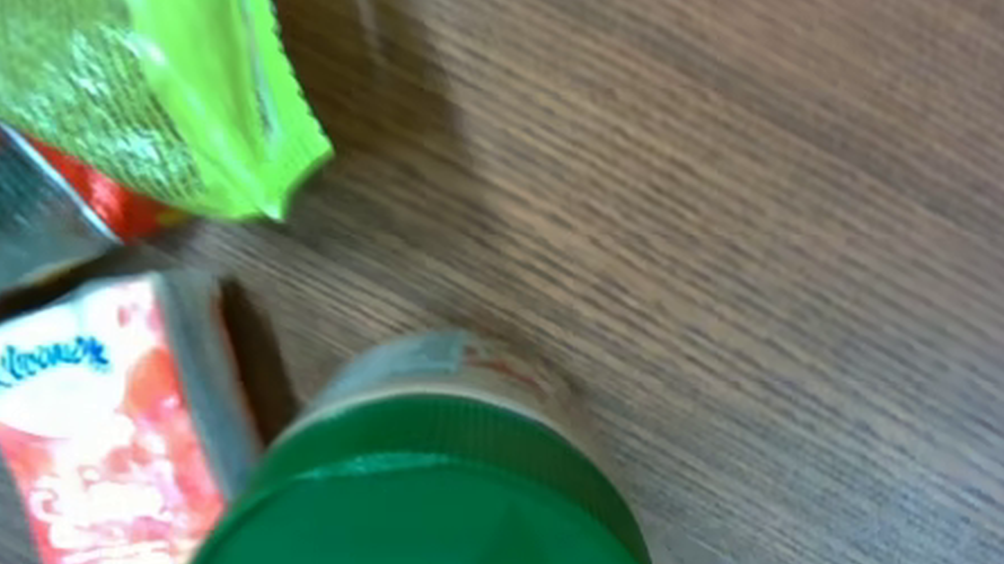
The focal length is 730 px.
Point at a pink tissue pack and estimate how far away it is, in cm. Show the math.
Location: (95, 461)
Edges: (21, 503), (250, 406)
Apparent span = √((250 - 21)² + (503 - 406)²) = 249 px
Physical span ≈ 5.1 cm
Distance from the camera = focal length × physical span / apparent span = 730 × 5.1 / 249 = 15.0 cm
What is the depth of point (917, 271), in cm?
15.3
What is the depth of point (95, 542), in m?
0.151
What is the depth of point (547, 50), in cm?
15.0
